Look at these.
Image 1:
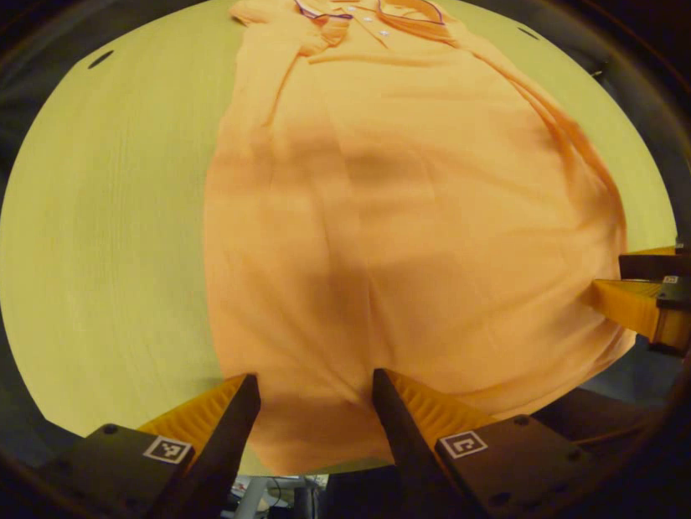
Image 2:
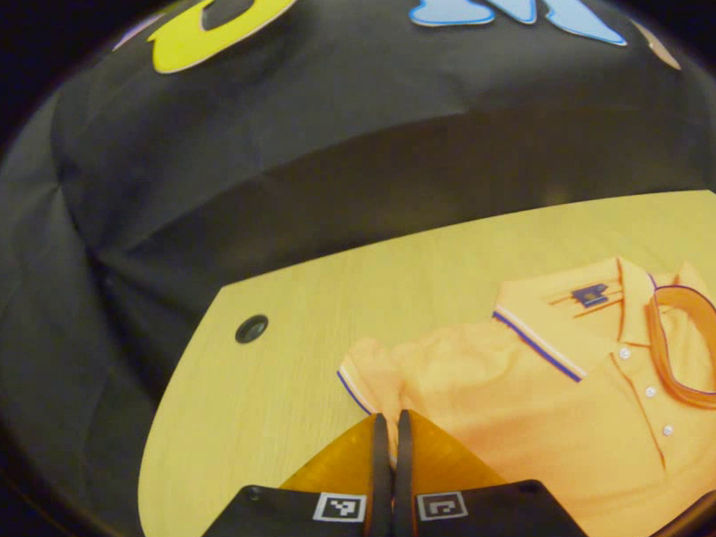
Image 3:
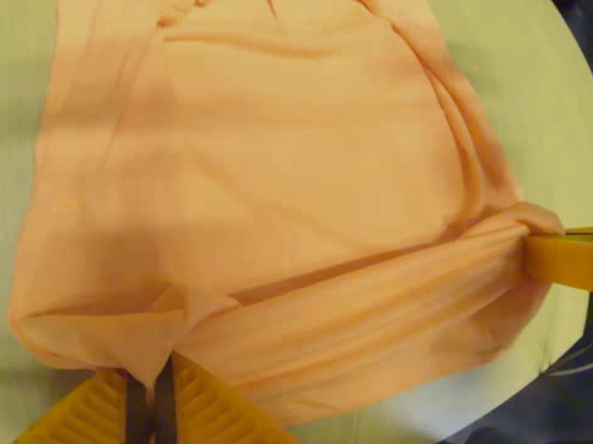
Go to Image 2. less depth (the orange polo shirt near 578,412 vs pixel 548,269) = The orange polo shirt near 578,412.
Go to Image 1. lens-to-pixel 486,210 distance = 16 cm.
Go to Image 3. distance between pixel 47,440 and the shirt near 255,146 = 18 cm.
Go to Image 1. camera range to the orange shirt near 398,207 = 15 cm.
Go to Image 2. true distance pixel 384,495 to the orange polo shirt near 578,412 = 15 cm.
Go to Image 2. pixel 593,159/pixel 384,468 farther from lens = Pixel 593,159.
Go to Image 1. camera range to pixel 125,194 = 14 cm.
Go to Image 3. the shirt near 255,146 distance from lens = 21 cm.
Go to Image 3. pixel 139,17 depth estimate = 19 cm.
